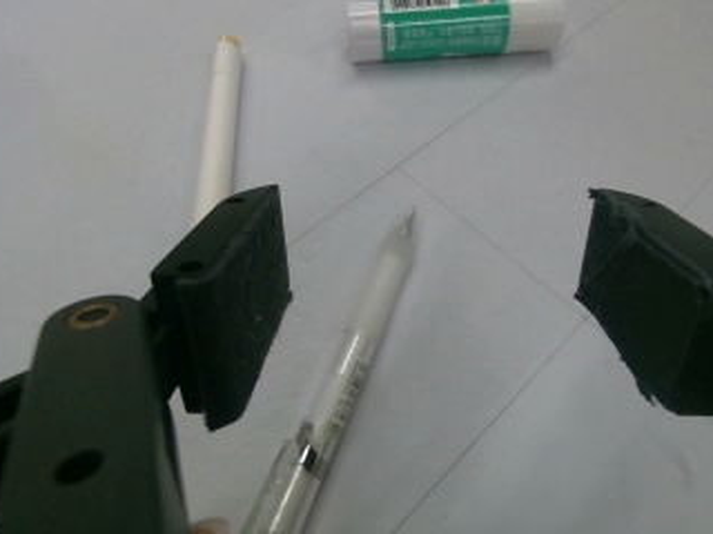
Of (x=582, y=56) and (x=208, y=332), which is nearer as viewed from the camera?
(x=208, y=332)

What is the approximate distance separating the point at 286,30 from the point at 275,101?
5.0 cm

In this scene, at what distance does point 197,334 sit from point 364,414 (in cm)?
8.1

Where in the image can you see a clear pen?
(362, 368)

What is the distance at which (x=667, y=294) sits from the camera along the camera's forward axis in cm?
7.8

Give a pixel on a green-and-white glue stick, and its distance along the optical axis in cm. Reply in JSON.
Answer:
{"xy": [455, 30], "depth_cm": 20.7}

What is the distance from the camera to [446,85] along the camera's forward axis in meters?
0.217

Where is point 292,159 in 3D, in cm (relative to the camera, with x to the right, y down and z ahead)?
(-2.5, -4.4, 20.1)

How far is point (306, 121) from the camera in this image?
0.211 meters

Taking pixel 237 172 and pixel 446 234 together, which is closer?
pixel 446 234

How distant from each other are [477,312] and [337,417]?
5.8 centimetres

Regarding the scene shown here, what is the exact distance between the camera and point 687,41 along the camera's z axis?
0.725ft

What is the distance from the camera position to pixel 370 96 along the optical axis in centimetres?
21.6

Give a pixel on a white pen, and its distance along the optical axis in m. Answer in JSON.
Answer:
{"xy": [219, 125], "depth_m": 0.202}

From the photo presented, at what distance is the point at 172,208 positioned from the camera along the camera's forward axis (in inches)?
7.59

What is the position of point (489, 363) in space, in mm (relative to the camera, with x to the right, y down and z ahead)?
(43, 31, 153)

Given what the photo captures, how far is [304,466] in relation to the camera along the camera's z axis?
13.8cm

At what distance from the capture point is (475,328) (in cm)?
15.9

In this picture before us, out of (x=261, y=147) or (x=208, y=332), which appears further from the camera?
(x=261, y=147)

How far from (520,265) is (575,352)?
0.036m
